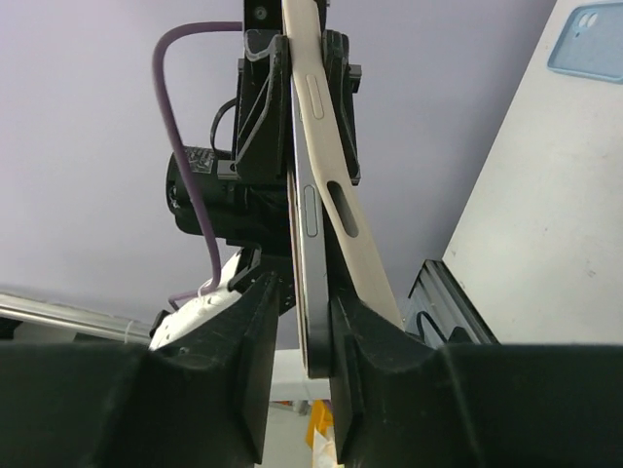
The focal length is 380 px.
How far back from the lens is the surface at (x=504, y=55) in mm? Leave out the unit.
597

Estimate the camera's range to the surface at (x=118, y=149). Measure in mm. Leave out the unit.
639

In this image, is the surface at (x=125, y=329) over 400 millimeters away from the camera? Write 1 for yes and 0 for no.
1

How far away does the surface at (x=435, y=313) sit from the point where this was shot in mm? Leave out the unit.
656

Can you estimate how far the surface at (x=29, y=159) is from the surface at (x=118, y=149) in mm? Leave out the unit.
156

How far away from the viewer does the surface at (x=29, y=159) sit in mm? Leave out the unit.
644

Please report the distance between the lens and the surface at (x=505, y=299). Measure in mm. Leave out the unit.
486

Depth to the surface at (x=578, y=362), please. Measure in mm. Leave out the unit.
33

